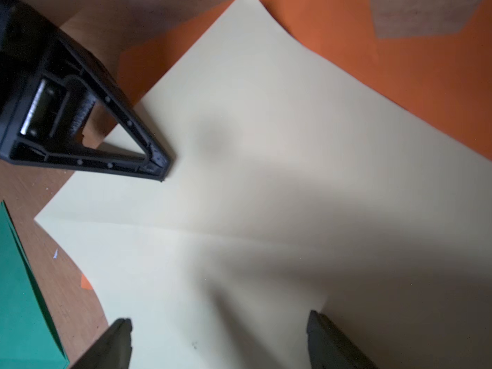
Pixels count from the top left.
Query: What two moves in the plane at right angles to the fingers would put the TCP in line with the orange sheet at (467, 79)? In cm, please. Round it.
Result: 10cm to the right, 9cm up.
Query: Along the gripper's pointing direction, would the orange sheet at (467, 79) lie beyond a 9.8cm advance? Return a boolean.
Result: False
